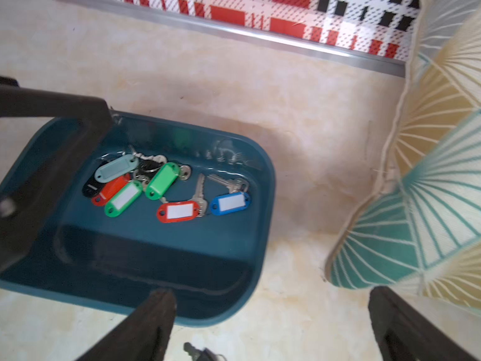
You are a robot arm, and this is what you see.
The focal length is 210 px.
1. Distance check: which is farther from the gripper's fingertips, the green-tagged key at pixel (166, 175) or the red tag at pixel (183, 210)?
the green-tagged key
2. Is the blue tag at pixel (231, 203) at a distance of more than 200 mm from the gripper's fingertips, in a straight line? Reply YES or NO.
NO
